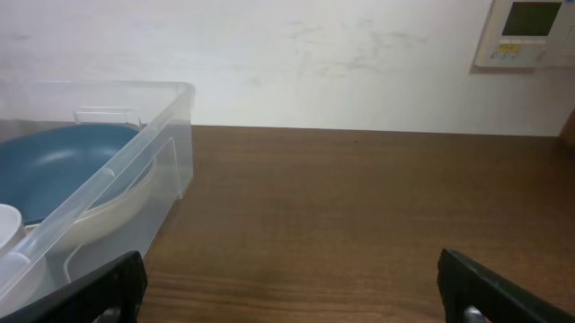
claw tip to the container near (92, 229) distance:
191 millimeters
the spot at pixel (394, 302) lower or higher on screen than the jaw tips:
Lower
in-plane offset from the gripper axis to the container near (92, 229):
145 millimeters to the left, then 67 millimeters down
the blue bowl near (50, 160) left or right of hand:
Left
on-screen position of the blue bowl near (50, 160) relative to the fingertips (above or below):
Above
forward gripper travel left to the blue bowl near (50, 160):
283 millimeters
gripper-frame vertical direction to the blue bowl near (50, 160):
Down
